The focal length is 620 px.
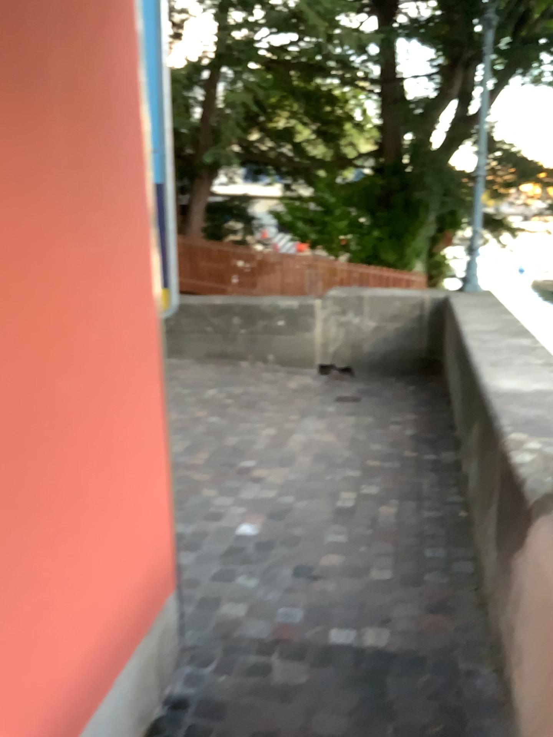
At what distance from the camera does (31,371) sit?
1.16m

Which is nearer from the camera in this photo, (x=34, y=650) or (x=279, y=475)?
(x=34, y=650)

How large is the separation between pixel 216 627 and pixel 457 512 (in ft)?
4.50

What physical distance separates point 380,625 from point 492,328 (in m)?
2.40

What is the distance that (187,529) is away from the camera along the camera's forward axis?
288 centimetres

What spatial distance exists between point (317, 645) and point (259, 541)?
0.73 metres

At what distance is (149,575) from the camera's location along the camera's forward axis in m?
1.78

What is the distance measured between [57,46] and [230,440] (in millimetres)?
3074

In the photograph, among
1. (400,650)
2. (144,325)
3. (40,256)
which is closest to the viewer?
(40,256)

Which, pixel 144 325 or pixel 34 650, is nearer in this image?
pixel 34 650

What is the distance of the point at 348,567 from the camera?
2553 millimetres

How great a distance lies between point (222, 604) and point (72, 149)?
1703 mm

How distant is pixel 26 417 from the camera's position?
1150 mm

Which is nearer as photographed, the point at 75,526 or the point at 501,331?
the point at 75,526

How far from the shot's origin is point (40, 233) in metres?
1.18

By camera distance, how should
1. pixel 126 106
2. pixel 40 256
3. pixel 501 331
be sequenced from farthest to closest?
pixel 501 331, pixel 126 106, pixel 40 256

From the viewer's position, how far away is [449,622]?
7.19ft

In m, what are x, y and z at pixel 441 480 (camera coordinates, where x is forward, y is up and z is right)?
(3.39, -0.66, 0.90)

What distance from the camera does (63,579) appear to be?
1.30 metres

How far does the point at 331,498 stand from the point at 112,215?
2.14m

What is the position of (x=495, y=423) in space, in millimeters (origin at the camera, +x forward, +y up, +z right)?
(2203, -223, 781)

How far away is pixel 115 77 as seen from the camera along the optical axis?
144cm

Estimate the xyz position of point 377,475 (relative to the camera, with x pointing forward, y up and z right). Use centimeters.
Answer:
(349, -65, 57)
